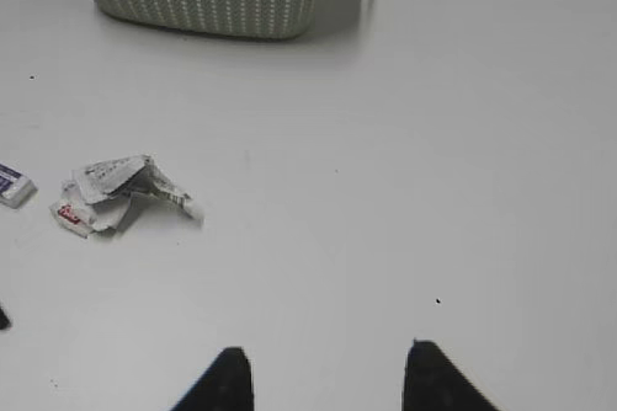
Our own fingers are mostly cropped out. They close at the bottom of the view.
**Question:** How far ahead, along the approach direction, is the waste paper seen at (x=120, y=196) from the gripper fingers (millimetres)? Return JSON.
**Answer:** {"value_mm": 254}

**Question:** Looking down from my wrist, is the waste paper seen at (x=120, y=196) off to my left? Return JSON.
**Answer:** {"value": true}

